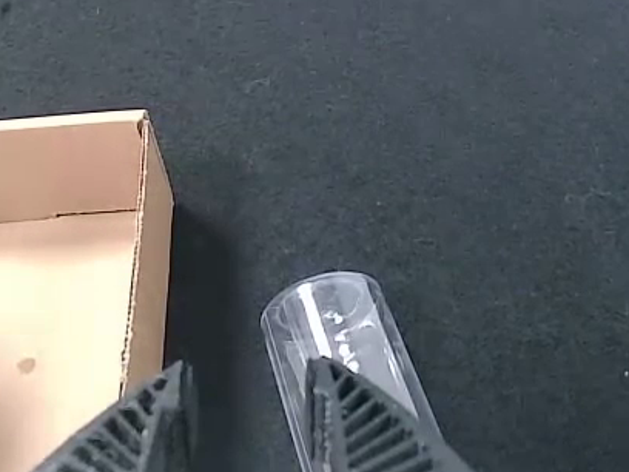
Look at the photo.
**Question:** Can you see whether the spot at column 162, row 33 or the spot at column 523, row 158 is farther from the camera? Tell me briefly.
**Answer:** the spot at column 162, row 33

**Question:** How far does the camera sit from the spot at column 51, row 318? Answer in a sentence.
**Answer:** That's 278 millimetres.

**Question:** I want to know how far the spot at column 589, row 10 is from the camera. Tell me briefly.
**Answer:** About 363 millimetres from the camera.

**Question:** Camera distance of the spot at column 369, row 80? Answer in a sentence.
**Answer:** The spot at column 369, row 80 sits about 344 millimetres away.

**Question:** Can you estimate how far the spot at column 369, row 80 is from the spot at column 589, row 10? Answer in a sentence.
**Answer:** I'd say 116 millimetres.

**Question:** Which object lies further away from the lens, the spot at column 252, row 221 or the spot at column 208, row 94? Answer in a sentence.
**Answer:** I think the spot at column 208, row 94.

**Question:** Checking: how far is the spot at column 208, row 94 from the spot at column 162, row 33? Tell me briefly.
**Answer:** Roughly 59 millimetres.

